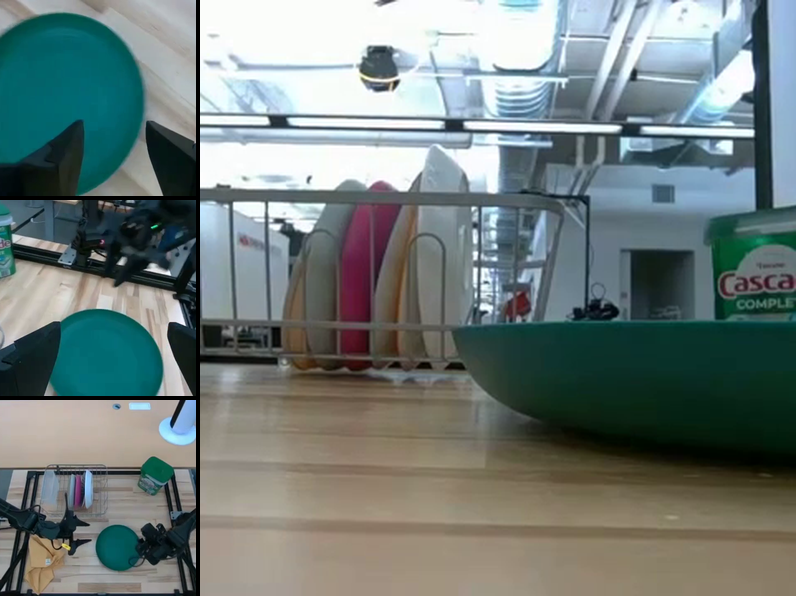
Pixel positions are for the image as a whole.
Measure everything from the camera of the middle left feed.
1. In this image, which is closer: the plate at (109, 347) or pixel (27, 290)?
The plate at (109, 347) is the nearer one.
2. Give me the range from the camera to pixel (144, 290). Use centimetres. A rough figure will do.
Roughly 63 centimeters from the viewpoint.
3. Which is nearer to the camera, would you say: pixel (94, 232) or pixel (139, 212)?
Going with pixel (139, 212).
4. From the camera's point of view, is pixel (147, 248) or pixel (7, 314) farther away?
Pixel (7, 314) is farther.
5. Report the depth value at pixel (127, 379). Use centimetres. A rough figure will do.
Roughly 36 centimeters from the viewpoint.
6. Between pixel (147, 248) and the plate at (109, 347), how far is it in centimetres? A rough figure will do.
Somewhere around 24 centimeters.
